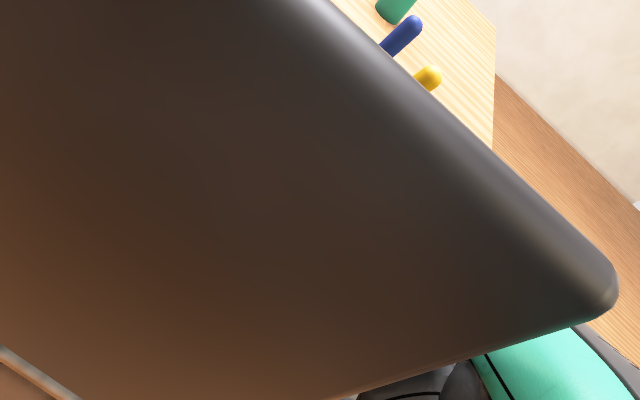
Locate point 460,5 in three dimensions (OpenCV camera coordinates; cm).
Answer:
(50.3, -69.6, 140.3)

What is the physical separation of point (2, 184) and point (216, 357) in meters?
0.08

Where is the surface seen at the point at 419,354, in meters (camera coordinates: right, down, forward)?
(0.021, 0.032, 0.082)

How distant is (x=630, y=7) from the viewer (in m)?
3.46

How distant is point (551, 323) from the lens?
6.5 cm

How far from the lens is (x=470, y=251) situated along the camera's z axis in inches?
2.44

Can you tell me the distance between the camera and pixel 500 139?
123.42 inches

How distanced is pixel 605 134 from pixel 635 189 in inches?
31.12

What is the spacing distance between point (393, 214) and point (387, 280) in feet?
0.05

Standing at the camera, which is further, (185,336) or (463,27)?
(463,27)

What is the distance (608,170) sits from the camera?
14.215 feet

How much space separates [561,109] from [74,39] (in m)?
4.91

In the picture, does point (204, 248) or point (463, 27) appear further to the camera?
point (463, 27)

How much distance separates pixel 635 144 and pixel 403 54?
4.52 m

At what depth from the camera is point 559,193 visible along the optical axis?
3241mm

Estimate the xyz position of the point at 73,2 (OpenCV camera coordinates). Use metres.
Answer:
(-0.039, -0.031, 0.061)

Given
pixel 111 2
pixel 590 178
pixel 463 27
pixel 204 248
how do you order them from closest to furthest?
1. pixel 111 2
2. pixel 204 248
3. pixel 463 27
4. pixel 590 178

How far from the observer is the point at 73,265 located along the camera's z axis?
117 mm

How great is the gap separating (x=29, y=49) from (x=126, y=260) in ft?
0.18

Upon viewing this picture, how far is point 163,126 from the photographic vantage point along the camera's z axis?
0.07 meters

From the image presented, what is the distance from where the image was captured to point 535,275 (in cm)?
6.0

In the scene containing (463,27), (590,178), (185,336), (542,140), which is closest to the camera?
(185,336)

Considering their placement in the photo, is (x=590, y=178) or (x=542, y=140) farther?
(x=590, y=178)
